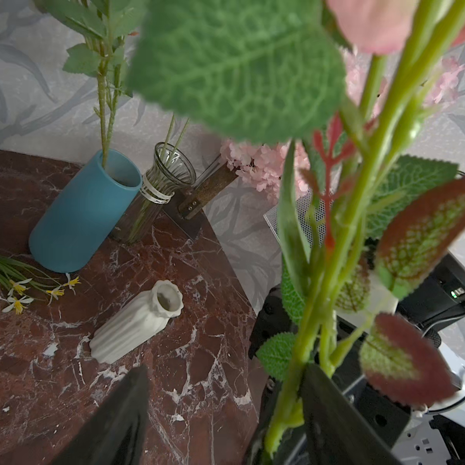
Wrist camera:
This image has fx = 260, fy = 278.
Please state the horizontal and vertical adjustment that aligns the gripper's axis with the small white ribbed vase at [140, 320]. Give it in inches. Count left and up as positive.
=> +4.6, -6.9
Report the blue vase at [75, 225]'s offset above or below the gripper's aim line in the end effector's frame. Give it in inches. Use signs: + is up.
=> -3.1
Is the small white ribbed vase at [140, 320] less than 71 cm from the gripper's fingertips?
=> yes
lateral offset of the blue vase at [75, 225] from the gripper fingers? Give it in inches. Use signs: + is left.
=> +8.7
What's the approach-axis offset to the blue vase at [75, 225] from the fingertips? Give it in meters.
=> 0.288
